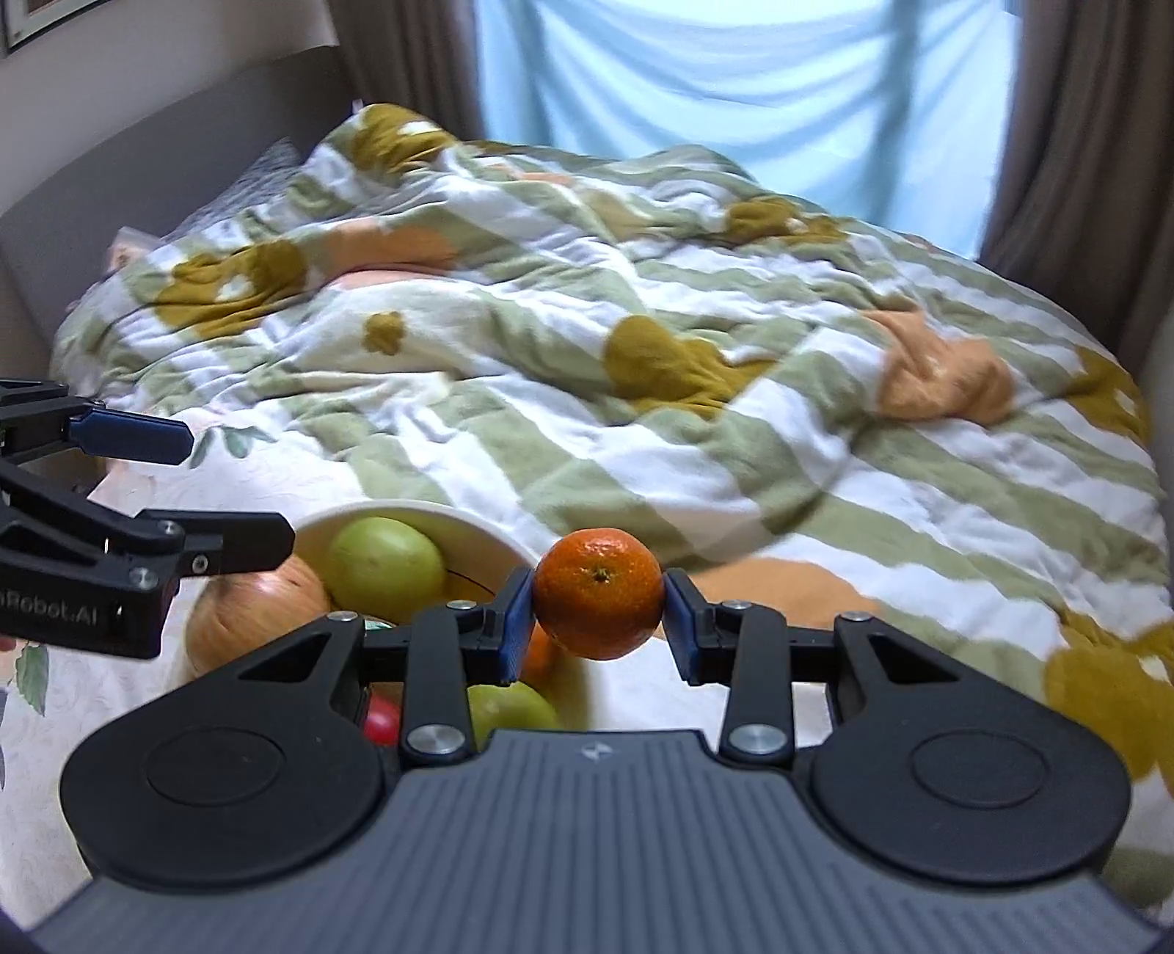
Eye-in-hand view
Before the grasp: does the orange mandarin fit within a 5 centimetres grip aperture? (yes/no) yes
Ranking the large reddish apple @ (250, 614) and the cream bowl by distance from the camera, which comes out farther? cream bowl
Could you tell me how far apart the orange mandarin @ (598, 592) and the green apple @ (384, 559) really are, in cm? Roughly is fine. Number only. 11
If I'm looking through this camera, how far away is the green apple @ (384, 559), in cm? Roughly is fine. Number only. 20
